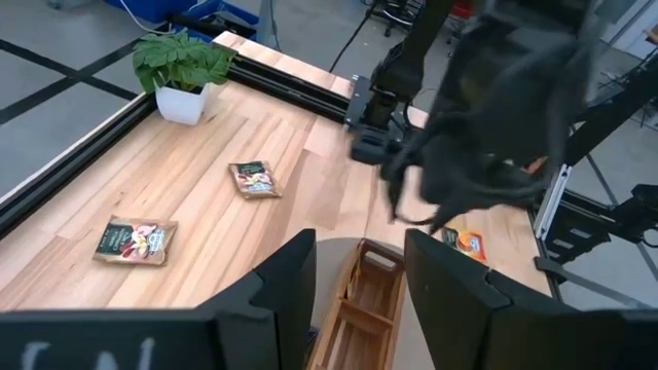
Along the tool's pointing axis, how far past the tip is the dark tea packet @ <136, 241> (cm)? Round it. Answer in a sentence.
Answer: I'd say 24 cm.
Where is the dark tea packet @ <136, 241> left-right relative to the gripper fingers, and how far (cm)? Round it. Answer in a sentence.
Answer: That's 24 cm left.
